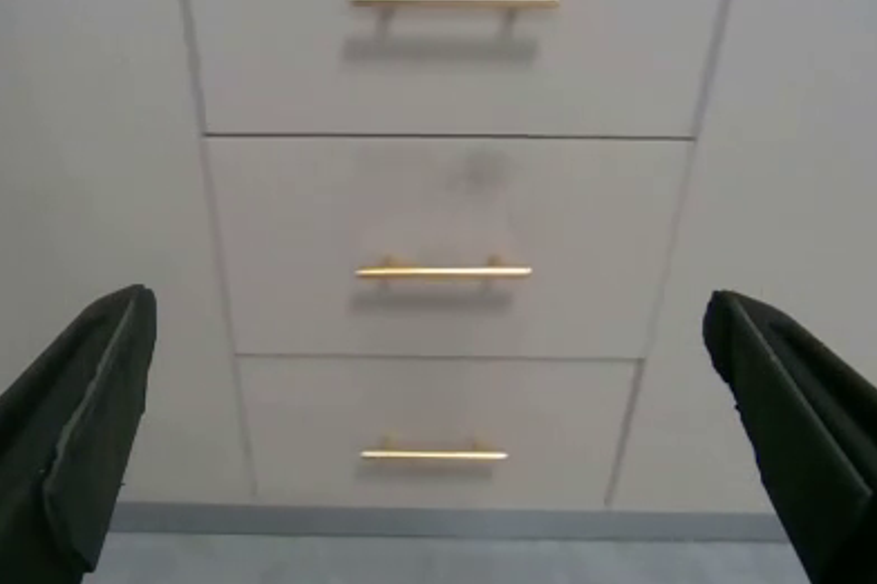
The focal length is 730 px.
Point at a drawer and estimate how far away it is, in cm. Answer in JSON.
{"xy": [323, 63], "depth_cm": 55.7}
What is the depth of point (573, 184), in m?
0.612
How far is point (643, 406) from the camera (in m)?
0.757
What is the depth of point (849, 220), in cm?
62.9
